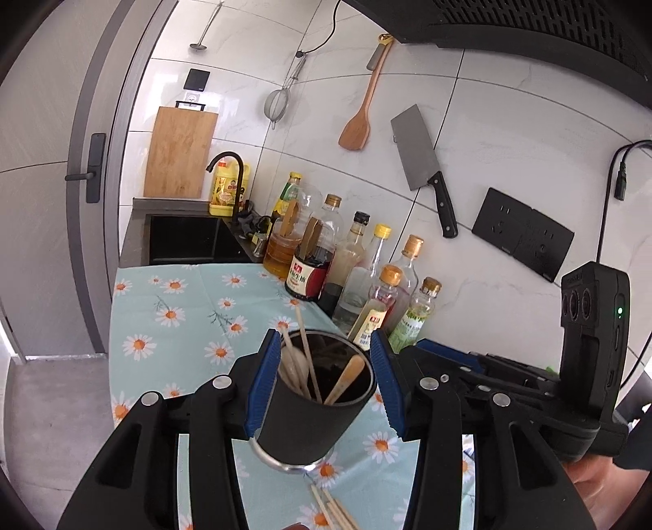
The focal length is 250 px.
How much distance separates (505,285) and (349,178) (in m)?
0.45

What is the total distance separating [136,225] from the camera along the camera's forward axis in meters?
0.68

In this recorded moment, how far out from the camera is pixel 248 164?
96.7 centimetres

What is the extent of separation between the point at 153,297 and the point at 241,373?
1.575 ft

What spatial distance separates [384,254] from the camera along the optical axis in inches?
21.10

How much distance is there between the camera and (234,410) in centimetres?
6.8

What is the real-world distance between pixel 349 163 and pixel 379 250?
270 mm

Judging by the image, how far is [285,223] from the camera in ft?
2.07

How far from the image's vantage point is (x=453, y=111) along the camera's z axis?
1.244 ft

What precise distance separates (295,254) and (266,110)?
0.65 metres

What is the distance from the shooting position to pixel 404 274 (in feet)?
1.47

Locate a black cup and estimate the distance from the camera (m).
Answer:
(301, 424), 0.199 m

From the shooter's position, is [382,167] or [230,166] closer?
[382,167]

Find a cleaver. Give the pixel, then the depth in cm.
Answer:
(423, 163), 43.8 cm

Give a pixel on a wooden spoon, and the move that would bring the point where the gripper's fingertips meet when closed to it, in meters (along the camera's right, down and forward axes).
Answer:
(350, 375), offset (0.025, 0.074, 0.121)

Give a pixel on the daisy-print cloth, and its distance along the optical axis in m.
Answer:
(175, 313), 0.423 m

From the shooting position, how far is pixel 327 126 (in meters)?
0.67

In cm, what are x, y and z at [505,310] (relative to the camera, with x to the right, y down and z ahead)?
(30.0, 6.3, 34.5)

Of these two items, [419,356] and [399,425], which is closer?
[399,425]

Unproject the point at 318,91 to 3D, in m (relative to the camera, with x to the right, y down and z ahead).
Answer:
(-0.030, -0.610, 0.689)

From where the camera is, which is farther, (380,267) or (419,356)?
(380,267)

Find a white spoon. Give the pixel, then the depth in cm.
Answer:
(293, 363), 24.9 cm
